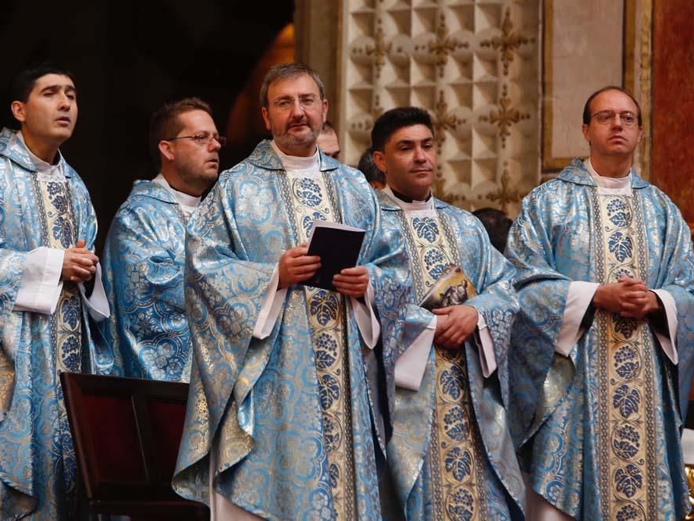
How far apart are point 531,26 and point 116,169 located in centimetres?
651

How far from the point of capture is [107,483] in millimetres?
10934

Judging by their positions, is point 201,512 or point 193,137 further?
point 193,137

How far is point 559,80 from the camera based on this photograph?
55.7 feet

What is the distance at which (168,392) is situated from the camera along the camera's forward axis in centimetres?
1204

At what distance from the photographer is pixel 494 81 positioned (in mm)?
17776

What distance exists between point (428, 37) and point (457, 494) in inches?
280

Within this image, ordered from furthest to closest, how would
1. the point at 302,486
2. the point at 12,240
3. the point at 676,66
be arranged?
the point at 676,66
the point at 12,240
the point at 302,486

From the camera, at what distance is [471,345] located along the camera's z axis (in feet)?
38.3

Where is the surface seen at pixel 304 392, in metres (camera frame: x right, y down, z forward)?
(-0.15, 0.47, 10.25)

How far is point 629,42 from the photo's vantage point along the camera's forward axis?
16524 millimetres

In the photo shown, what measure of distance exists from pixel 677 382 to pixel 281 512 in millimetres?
2943

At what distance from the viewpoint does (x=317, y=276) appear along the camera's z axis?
33.9 ft

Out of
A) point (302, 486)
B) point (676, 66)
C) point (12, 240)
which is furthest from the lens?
point (676, 66)

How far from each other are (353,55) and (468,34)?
0.88m

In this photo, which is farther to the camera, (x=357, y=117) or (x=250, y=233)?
(x=357, y=117)

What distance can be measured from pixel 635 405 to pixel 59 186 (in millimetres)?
2629

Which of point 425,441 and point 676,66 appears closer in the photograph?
point 425,441

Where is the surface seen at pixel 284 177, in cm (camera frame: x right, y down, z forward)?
(-24, -32, 1113)

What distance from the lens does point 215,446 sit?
406 inches

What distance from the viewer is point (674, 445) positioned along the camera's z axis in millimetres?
12313

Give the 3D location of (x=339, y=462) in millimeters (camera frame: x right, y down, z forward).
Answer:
(-28, 722, 10310)

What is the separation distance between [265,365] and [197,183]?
369 cm
